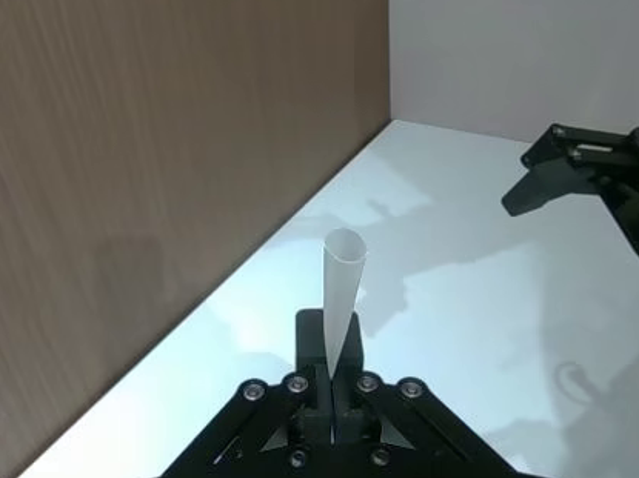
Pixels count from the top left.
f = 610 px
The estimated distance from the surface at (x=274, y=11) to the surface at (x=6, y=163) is 0.29 meters.
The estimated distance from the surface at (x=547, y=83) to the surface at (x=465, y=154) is 0.13 meters.
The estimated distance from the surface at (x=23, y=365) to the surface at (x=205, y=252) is 0.20 meters.
